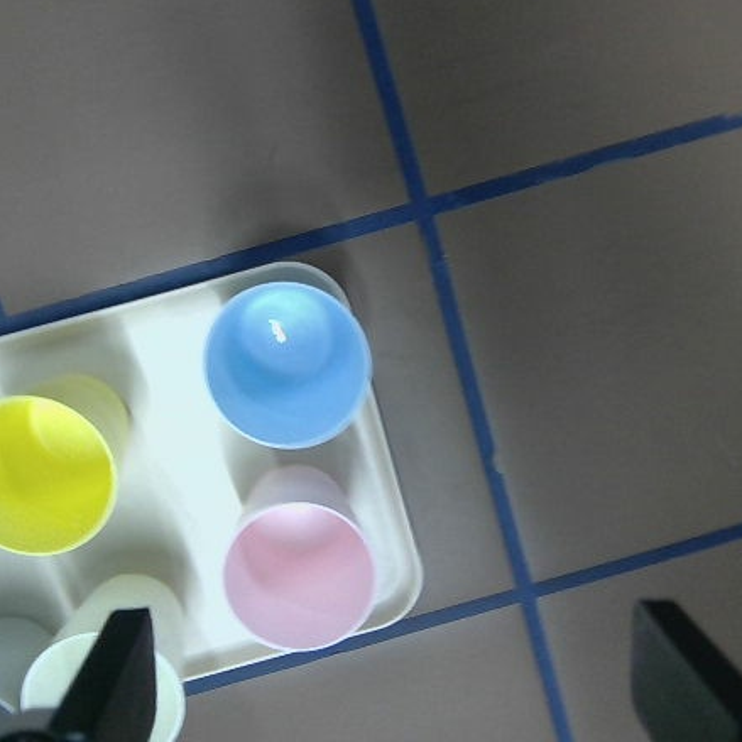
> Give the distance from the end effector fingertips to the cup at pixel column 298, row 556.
About 25.6 cm.
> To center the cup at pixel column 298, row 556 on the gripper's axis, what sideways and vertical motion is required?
3.0 cm left and 8.3 cm down.
